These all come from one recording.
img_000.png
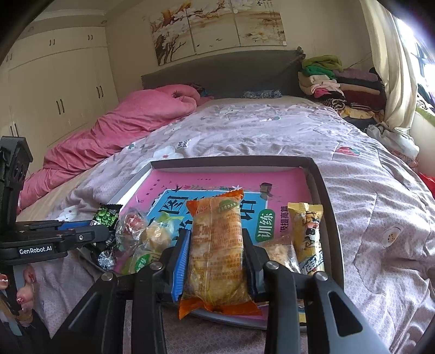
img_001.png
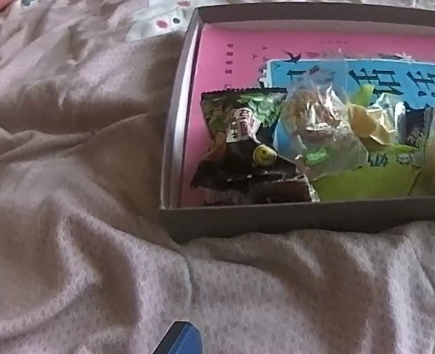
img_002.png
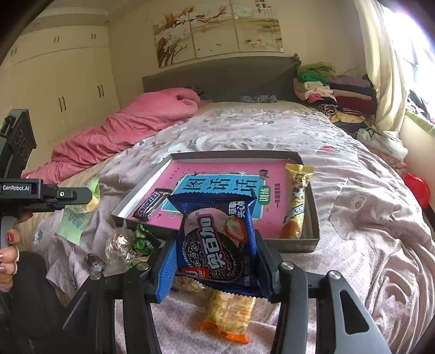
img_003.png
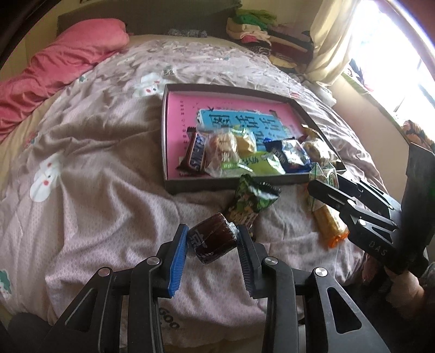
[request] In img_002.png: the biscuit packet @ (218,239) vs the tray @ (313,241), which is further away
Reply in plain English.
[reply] The more distant is the tray.
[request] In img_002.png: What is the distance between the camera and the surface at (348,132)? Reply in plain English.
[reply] I'd estimate 110.4 cm.
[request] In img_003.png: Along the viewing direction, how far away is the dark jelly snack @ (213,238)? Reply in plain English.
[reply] It's roughly 10.7 cm from the lens.
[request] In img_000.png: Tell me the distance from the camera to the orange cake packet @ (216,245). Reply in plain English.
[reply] It's 10.1 cm away.
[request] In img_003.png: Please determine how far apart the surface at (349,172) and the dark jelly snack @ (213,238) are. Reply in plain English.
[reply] Approximately 36.8 cm.
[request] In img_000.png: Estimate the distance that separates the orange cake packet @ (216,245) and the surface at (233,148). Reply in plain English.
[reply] 31.9 cm or so.
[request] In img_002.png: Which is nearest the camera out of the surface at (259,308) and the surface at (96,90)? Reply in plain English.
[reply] Going with the surface at (259,308).
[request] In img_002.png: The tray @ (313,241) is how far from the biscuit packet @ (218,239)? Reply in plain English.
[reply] Just about 11.6 cm.
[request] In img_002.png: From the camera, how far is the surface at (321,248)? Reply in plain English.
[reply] The depth is 15.8 cm.
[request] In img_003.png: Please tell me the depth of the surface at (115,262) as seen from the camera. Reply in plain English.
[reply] That's 12.0 cm.
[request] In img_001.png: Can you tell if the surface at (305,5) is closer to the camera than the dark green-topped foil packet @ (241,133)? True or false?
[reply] false
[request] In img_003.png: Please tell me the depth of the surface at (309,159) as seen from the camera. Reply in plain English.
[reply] Close to 22.6 cm.
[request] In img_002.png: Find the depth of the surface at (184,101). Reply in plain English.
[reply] Around 109.4 cm.
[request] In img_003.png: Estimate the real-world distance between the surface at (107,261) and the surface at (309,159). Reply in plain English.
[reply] Approximately 28.7 cm.
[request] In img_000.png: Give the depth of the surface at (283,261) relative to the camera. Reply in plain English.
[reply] Looks like 10.4 cm.
